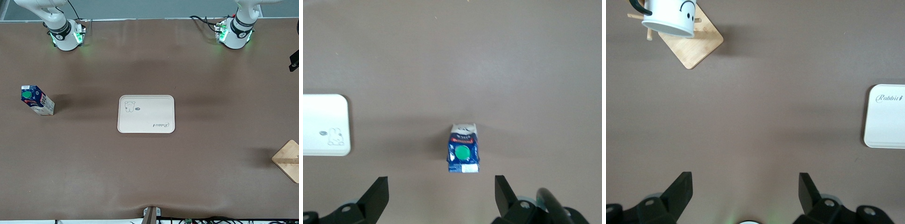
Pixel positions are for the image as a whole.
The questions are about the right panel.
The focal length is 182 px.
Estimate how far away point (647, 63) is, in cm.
62.1
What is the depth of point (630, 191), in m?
0.702
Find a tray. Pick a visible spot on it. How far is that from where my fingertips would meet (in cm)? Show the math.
Where the fingertips would meet: pixel (745, 182), depth: about 16.4 cm
Tray: pixel (886, 116), depth: about 62.0 cm
Ahead = object depth - fingertip depth = 62.0 - 16.4 = 45.6 cm
Right of the fingertips: about 45.8 cm
Down from the fingertips: about -5.2 cm
Straight-line distance = sqrt(ahead^2 + right^2 + down^2) = sqrt(45.6^2 + 45.8^2 + (-5.2)^2) = 64.8 cm
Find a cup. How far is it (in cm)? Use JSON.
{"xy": [669, 16], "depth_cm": 32.3}
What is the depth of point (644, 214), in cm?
9.4
